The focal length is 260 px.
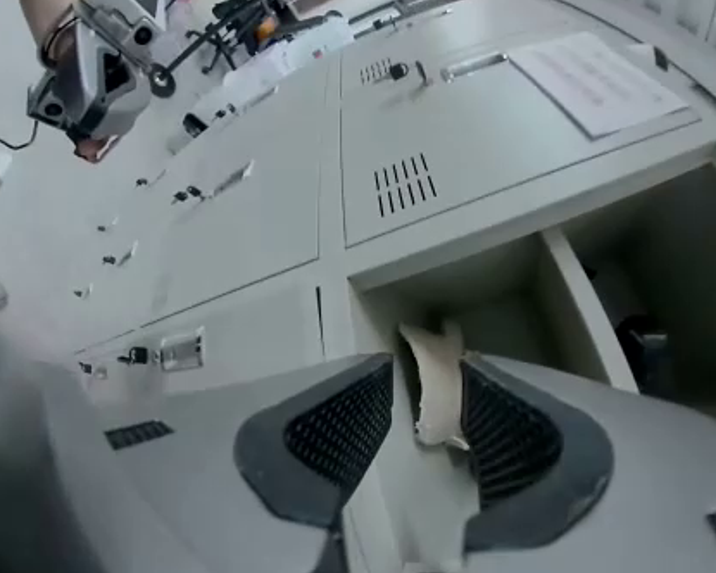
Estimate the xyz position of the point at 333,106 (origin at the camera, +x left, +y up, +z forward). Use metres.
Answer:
(0.054, 0.290, 0.372)

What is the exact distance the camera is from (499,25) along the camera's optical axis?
25.9 centimetres

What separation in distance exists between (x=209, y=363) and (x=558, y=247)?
0.38m

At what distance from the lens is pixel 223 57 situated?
1750mm

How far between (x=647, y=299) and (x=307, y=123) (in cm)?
65.9

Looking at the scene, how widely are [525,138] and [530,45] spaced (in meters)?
0.21

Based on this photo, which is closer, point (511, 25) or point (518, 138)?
point (518, 138)

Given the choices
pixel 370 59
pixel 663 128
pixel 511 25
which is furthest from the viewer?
pixel 370 59

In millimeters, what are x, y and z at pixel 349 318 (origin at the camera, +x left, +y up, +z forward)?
(8, -28, 234)

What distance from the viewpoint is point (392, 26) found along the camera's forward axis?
40.9 centimetres

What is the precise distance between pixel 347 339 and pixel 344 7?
4.32 m

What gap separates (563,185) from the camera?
6.44 inches

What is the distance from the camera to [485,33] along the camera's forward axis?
0.27 metres

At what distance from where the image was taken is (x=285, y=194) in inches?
13.43

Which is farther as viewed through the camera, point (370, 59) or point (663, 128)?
point (370, 59)

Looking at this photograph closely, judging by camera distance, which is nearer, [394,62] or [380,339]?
[380,339]

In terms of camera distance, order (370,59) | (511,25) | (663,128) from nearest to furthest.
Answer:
(663,128), (511,25), (370,59)

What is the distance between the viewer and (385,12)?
2.30 meters

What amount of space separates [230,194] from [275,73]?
4.979 ft

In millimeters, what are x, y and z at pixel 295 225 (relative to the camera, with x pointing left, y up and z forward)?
(75, 70, 308)

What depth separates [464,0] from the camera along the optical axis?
34.0 centimetres

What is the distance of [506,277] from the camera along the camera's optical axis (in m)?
0.36

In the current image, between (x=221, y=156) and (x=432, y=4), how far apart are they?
11.728 feet
